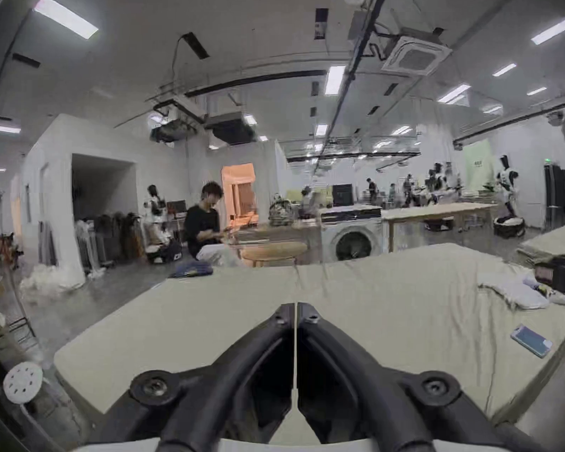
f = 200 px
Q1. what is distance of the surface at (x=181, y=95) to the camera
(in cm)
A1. Estimated at 333.1 cm.

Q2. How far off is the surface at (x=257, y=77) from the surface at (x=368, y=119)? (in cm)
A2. They're about 632.6 cm apart.

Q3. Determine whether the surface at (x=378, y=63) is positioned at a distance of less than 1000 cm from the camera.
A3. yes

